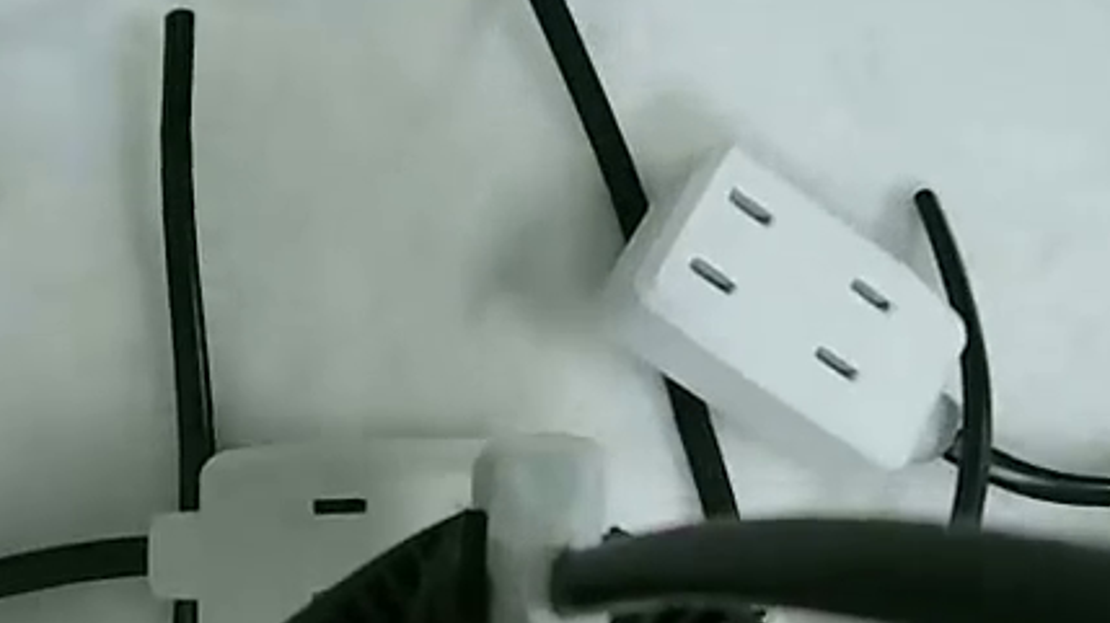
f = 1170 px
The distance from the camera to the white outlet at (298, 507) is 6.7 inches.
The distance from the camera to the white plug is 4.8 inches.
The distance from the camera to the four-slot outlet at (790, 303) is 6.6 inches.
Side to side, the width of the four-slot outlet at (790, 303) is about 1.3 inches.
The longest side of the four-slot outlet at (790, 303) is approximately 2.4 inches.
